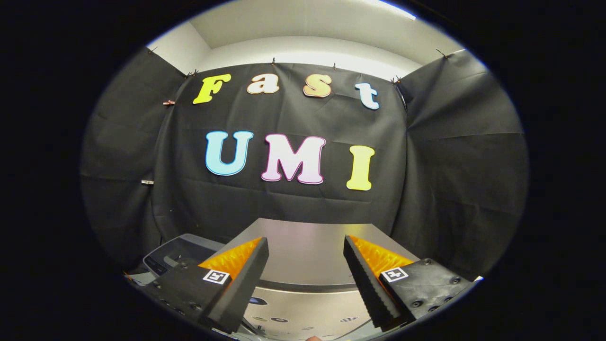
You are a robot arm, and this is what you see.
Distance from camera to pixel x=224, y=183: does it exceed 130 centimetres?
no
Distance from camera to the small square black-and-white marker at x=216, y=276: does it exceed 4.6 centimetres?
yes
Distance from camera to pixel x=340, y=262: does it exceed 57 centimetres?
no
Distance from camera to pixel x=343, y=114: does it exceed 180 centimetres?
no
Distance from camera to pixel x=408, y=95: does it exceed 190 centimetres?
no
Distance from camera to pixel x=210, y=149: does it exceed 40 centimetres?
yes
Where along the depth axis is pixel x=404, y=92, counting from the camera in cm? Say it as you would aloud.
eighty-one centimetres
